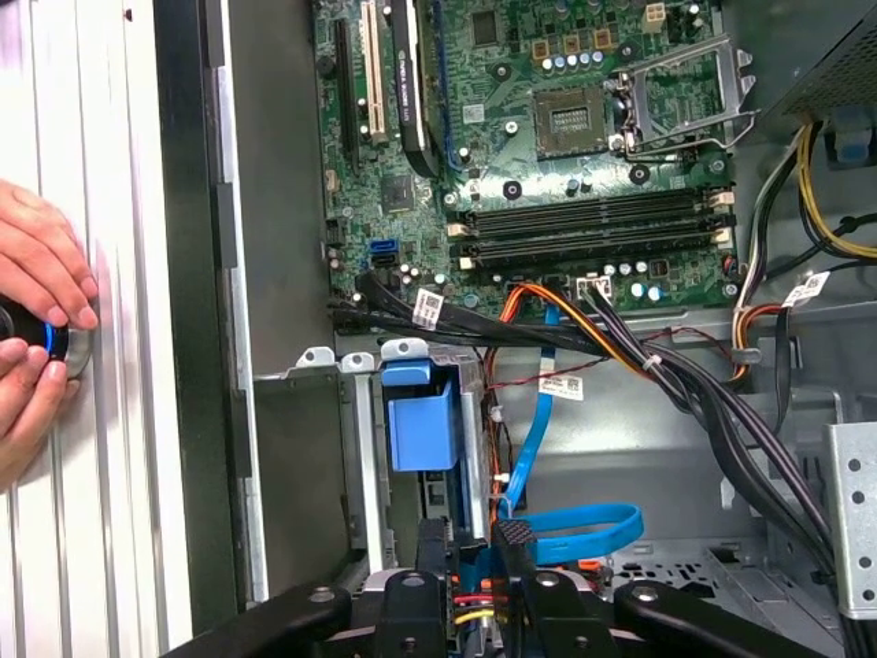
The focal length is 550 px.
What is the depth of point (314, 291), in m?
0.320
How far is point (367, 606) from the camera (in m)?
0.109
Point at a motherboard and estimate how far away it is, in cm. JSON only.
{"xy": [491, 163], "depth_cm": 33.7}
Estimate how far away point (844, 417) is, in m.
0.221
